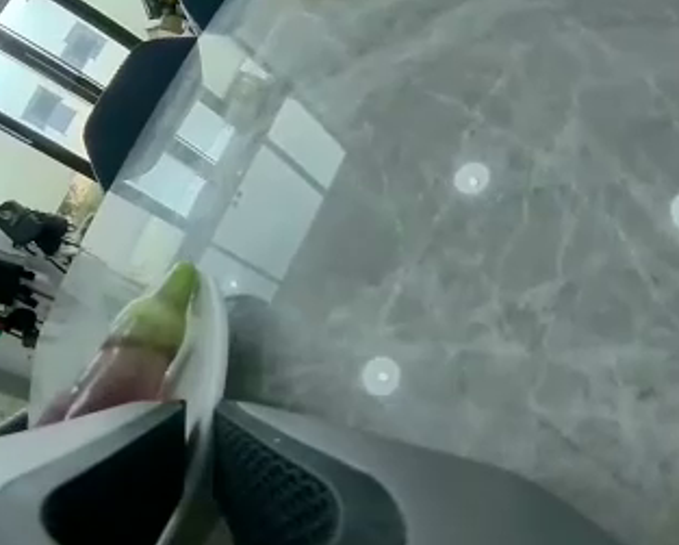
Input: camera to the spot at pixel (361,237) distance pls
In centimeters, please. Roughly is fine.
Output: about 12 centimeters
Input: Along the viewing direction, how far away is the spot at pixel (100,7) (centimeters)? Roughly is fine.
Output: about 229 centimeters
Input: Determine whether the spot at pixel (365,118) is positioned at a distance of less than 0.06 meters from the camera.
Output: no
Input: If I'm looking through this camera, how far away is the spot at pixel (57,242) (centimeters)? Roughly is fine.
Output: about 219 centimeters
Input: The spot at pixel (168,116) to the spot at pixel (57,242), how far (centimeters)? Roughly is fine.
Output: about 289 centimeters
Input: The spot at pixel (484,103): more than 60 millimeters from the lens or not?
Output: yes
